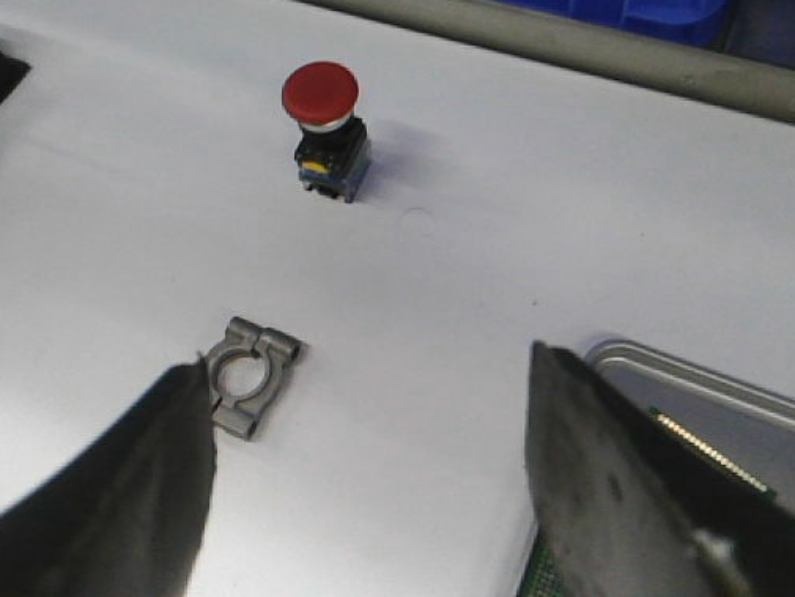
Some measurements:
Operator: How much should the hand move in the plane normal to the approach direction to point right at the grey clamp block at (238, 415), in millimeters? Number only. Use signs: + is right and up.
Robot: (-58, -148)
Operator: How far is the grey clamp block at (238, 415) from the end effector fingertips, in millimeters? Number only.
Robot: 258
